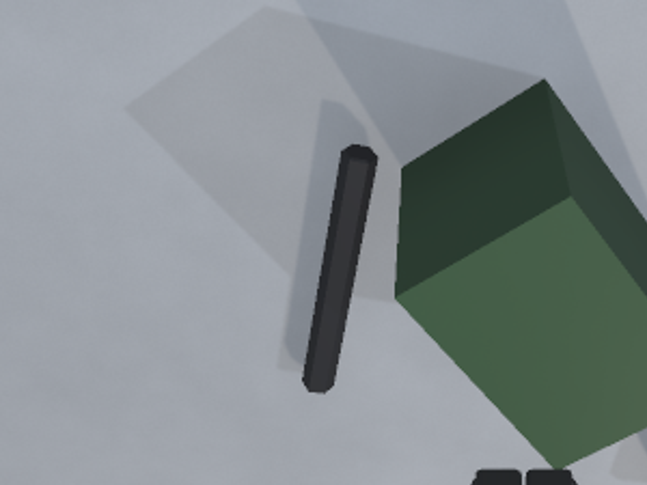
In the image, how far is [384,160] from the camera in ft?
0.845

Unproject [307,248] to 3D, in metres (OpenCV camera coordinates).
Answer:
(-0.004, 0.002, 0.276)

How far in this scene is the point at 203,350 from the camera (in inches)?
11.87

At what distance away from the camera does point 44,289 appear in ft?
0.962

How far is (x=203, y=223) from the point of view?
275 mm

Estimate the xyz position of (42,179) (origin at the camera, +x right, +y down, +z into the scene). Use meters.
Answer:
(-0.074, -0.017, 0.272)

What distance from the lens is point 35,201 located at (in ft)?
0.905

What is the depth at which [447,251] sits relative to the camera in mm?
211

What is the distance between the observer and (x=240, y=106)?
253 millimetres

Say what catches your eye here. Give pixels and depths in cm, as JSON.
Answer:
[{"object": "block", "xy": [546, 281], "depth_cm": 20.6}]

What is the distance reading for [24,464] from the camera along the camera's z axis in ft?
1.104
